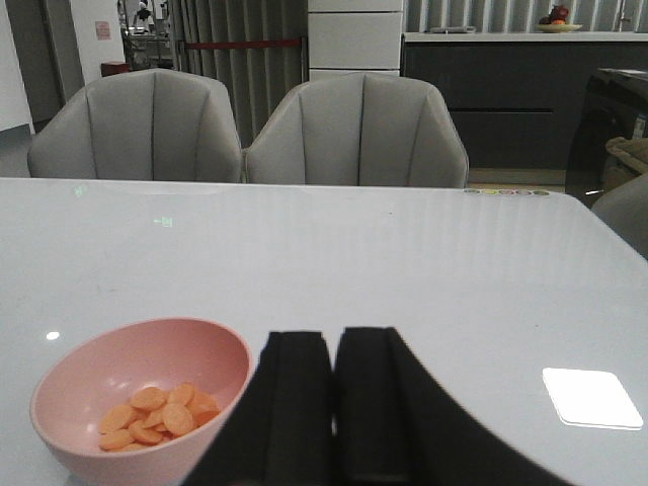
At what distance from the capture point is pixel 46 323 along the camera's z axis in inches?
19.02

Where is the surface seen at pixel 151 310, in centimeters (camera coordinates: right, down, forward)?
(-17.8, 7.9, 50.3)

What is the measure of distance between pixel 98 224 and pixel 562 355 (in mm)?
620

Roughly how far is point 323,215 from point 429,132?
0.421m

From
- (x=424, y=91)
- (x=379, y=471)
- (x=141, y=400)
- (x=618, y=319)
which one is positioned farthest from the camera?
(x=424, y=91)

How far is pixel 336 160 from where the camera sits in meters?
1.142

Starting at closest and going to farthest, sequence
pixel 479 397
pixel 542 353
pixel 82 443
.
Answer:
1. pixel 82 443
2. pixel 479 397
3. pixel 542 353

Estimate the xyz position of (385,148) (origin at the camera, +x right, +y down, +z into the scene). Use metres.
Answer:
(0.129, -0.189, 1.115)

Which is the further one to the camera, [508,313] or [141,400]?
[508,313]

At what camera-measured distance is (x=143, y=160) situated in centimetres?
119.6

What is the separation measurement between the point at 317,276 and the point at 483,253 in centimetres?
21.1

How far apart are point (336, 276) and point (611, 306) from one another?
281 millimetres

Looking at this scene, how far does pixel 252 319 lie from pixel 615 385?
0.314 m

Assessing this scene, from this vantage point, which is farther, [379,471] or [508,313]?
[508,313]

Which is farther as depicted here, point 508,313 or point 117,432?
point 508,313

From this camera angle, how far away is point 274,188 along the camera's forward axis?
0.864m

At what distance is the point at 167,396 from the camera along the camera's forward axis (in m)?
0.355

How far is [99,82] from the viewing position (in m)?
1.171

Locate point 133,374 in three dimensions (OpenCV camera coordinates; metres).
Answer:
(-0.141, 0.103, 0.362)

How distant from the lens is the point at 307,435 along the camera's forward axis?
0.075m

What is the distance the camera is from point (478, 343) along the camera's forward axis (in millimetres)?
443

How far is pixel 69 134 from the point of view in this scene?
112.9 cm

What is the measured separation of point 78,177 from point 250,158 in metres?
0.415
